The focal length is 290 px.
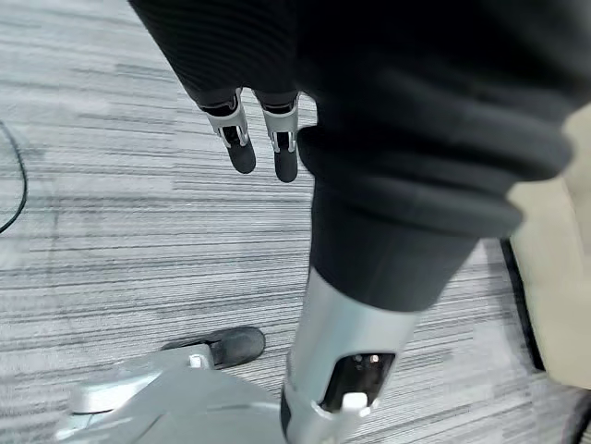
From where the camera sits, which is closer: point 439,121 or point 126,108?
point 439,121

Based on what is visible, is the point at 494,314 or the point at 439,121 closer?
the point at 439,121

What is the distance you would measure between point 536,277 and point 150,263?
2.586ft

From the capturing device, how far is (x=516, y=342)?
2.321ft

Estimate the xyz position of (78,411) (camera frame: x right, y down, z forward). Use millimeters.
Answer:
(-196, 152, 254)

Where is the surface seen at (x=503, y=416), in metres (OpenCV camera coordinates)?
(0.460, 0.405, 0.658)

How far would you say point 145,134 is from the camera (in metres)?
0.563

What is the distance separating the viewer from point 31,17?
55.1cm

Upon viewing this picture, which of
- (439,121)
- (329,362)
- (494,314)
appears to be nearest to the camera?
(439,121)

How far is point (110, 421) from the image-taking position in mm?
184

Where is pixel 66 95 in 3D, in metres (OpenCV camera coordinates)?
(-0.438, -0.266, 0.538)

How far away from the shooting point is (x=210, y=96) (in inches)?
4.33

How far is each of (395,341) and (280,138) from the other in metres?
0.139

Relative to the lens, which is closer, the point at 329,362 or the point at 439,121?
the point at 439,121

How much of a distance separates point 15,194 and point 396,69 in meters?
0.665

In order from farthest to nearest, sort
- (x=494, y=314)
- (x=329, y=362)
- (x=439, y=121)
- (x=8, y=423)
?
(x=494, y=314)
(x=8, y=423)
(x=329, y=362)
(x=439, y=121)

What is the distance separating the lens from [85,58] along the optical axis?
562mm

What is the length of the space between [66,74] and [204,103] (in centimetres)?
63.9

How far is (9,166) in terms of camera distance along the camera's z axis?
0.491m

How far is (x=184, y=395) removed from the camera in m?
0.212

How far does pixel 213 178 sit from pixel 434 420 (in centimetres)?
68.3

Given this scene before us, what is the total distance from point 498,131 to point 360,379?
0.202ft

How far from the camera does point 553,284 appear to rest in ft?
1.986
